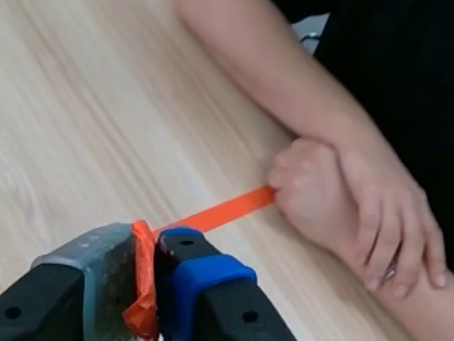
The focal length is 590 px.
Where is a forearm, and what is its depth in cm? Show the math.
Position in the image: (241, 29)
Edge pixels: (246, 91), (302, 46)
Apparent span = sqrt((302 - 246)^2 + (91 - 46)^2) = 72 px
Physical span ≈ 7.3 cm
Distance = focal length * physical span / apparent span = 590 * 7.3 / 72 = 59.8 cm
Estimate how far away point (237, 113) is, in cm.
62.2
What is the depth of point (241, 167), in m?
0.586
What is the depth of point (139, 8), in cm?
65.0
